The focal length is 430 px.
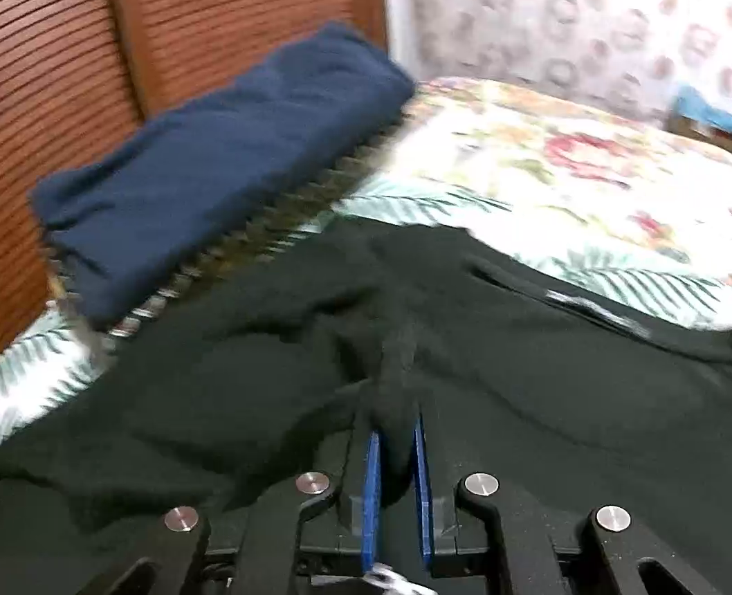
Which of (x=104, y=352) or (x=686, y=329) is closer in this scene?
(x=686, y=329)

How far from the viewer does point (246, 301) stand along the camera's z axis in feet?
0.864

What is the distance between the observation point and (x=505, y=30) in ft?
5.207

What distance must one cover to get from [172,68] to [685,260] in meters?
1.031

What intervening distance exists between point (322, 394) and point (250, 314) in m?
0.073

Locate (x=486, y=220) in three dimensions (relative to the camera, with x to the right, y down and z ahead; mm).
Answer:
(92, -59, 320)

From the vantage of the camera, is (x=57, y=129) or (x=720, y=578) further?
(x=57, y=129)

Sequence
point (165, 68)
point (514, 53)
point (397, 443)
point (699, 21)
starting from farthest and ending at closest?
point (514, 53) → point (699, 21) → point (165, 68) → point (397, 443)

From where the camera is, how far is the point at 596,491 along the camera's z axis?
160 mm

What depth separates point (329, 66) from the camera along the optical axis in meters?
0.348

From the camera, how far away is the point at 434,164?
898mm

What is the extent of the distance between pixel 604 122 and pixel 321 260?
1.132 m

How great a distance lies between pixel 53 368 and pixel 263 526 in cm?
29.2

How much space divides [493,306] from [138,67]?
2.566ft

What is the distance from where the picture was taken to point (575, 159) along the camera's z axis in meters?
0.888

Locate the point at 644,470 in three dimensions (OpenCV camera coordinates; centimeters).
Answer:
(12.9, 8.2, 16.2)

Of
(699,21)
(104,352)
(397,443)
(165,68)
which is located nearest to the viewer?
(397,443)

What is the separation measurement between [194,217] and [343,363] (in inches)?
5.83

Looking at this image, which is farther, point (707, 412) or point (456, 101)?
point (456, 101)

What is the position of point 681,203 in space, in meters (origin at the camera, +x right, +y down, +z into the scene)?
(0.668, -0.203, 0.734)

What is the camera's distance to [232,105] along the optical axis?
1.135 feet

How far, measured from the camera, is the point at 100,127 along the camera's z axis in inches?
25.93

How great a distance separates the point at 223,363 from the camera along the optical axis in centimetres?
23.5
